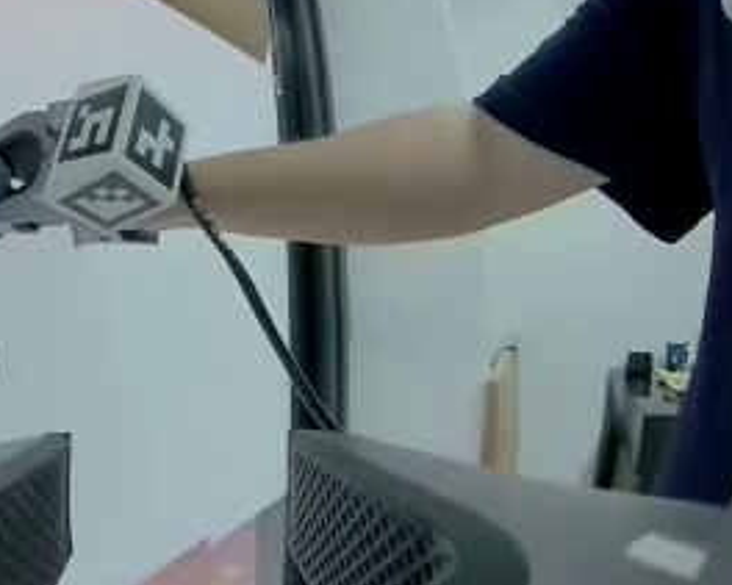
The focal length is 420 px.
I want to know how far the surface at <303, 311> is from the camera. 86.7 centimetres or so.
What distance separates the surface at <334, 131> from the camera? 88.0 centimetres.
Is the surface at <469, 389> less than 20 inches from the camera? No.
